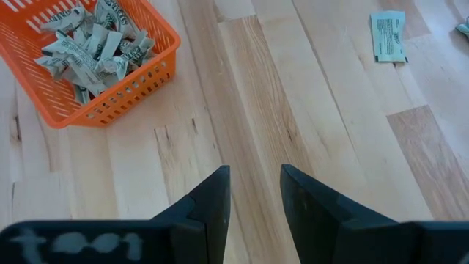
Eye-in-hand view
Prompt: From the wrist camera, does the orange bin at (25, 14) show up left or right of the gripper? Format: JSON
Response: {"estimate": "left"}

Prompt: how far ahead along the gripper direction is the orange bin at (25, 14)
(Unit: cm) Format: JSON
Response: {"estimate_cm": 15.1}

